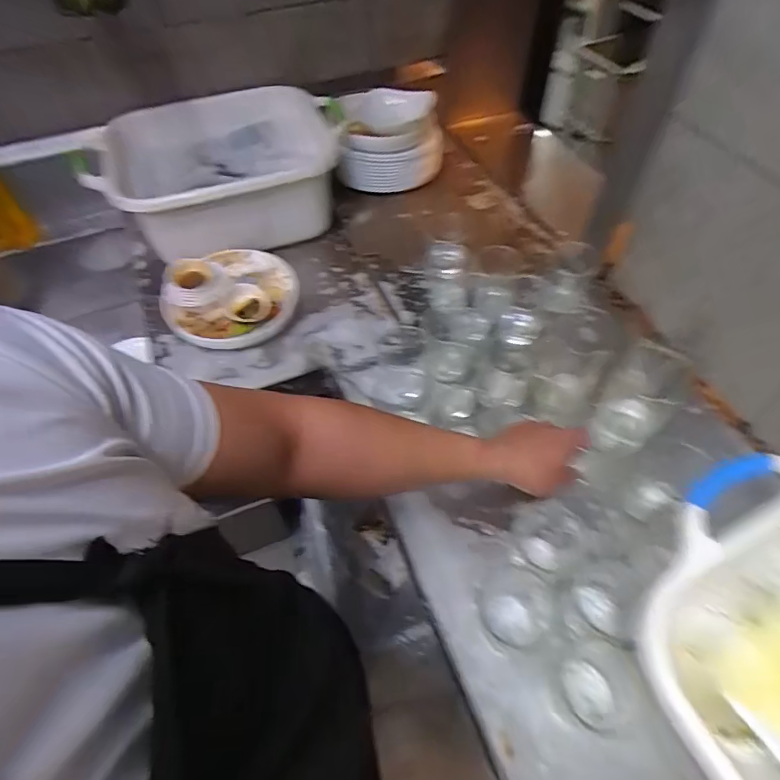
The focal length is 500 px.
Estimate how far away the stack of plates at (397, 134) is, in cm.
104.9
